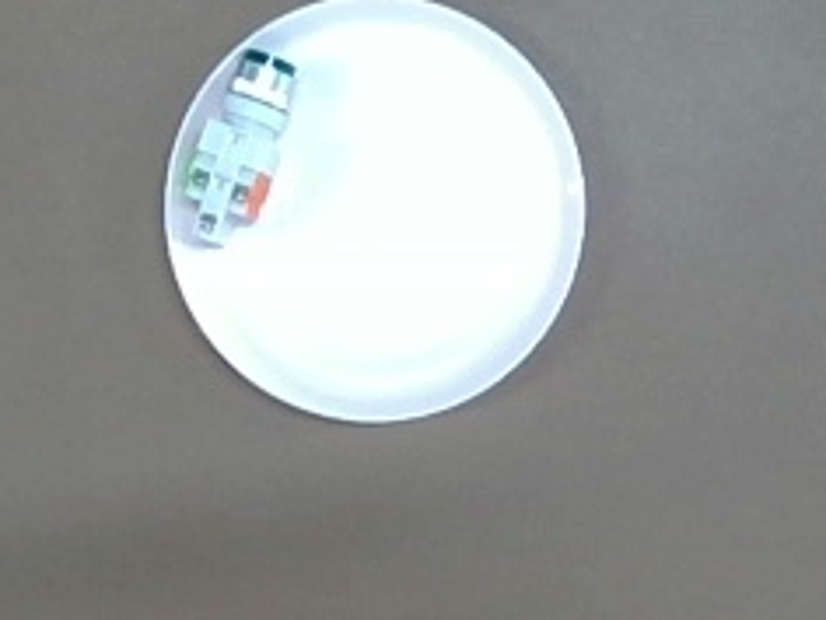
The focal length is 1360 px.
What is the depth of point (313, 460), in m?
0.63
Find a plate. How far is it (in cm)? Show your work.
Location: (404, 267)
Opposite edges: (162, 210), (582, 210)
Span in pixels = 582 - 162 = 420 px
Physical span ≈ 18.6 cm
Depth = focal length × physical span / span in pixels = 1360 × 18.6 / 420 = 60.2 cm
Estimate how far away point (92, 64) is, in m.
0.61
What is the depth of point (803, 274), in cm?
60.8
